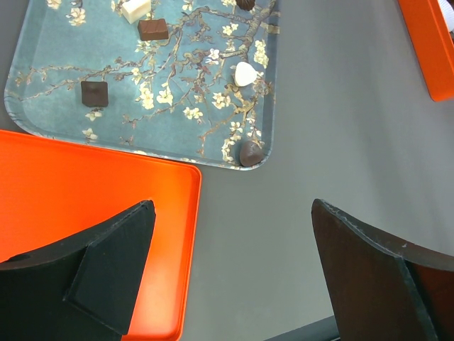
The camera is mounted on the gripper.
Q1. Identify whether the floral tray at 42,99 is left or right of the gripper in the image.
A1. left

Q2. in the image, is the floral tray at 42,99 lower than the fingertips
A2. no

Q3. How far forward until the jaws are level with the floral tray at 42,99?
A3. approx. 171 mm

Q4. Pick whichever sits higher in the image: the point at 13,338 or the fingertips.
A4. the fingertips

